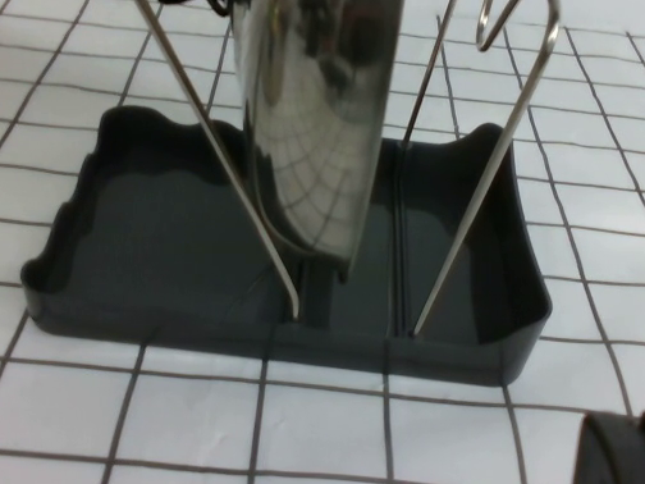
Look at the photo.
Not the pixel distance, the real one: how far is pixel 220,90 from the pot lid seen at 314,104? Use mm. Around 278 mm, point to point.
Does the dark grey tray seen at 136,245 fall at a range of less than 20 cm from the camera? nope
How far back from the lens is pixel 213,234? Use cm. The depth is 37.9 cm.
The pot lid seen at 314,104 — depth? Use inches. Maybe 8.5 in.
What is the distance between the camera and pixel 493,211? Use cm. Maybe 40.1 cm.
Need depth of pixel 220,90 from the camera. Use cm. Its depth is about 48.2 cm.
